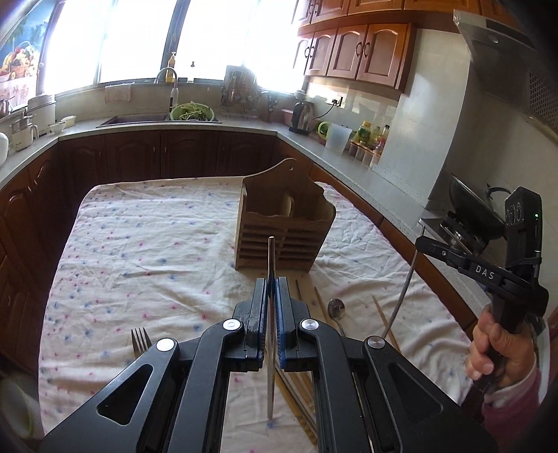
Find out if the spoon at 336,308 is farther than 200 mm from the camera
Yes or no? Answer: Yes
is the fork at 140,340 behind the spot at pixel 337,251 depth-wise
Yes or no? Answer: No
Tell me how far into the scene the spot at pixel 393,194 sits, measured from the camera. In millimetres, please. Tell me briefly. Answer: In camera coordinates, the spot at pixel 393,194 has a depth of 762 mm.
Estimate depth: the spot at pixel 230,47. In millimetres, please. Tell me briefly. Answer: The depth of the spot at pixel 230,47 is 1349 mm.
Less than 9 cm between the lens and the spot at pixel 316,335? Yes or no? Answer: Yes
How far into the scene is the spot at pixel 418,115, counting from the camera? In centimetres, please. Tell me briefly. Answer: The distance between the lens and the spot at pixel 418,115 is 69.6 cm.
